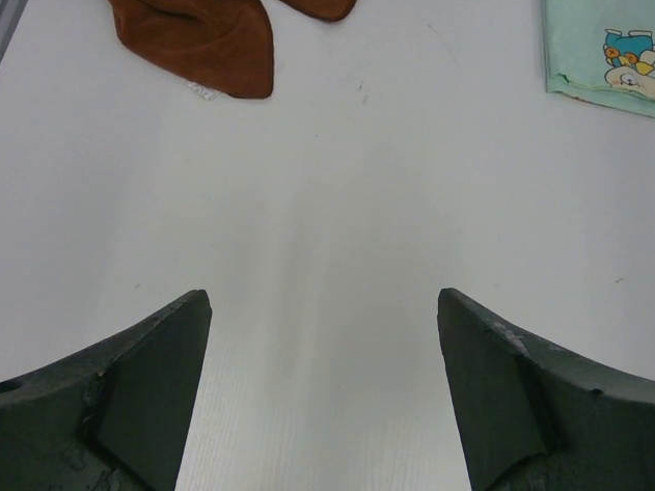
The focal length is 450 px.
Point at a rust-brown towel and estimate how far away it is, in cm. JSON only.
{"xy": [200, 33], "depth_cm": 42.7}
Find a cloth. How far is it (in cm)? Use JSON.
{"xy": [653, 54], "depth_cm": 49.3}
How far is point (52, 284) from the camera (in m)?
0.355
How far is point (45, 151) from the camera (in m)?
0.386
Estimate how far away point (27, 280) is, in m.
0.353
